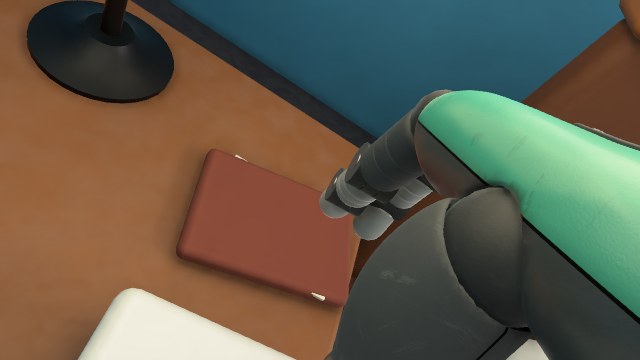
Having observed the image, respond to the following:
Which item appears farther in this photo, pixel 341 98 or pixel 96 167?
pixel 341 98

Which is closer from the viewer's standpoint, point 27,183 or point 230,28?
point 27,183

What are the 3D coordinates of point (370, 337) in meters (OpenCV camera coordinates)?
(0.012, 0.036, 0.105)

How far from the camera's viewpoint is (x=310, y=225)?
1.949 ft

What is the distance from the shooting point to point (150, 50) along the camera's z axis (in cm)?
63.3

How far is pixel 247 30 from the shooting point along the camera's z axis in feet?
5.607

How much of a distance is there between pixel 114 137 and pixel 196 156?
10.1 centimetres

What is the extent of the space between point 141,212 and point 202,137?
0.480 ft

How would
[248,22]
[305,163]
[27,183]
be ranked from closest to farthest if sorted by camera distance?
[27,183]
[305,163]
[248,22]

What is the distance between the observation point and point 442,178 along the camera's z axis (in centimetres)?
12.4

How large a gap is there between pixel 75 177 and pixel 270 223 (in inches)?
8.87

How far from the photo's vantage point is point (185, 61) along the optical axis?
68.0 cm

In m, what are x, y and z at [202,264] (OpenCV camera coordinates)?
(-0.132, 0.095, 0.506)

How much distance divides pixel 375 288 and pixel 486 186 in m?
0.035

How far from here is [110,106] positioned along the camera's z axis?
570 mm

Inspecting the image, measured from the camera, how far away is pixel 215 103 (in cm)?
66.3

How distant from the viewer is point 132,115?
579 millimetres

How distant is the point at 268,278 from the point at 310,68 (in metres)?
1.343

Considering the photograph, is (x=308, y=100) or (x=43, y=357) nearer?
(x=43, y=357)

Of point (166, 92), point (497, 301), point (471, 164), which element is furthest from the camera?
point (166, 92)

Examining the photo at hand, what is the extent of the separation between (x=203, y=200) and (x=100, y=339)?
0.226 metres

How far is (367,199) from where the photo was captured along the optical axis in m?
0.217

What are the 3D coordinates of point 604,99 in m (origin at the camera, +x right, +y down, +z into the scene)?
(0.441, -0.125, 0.701)
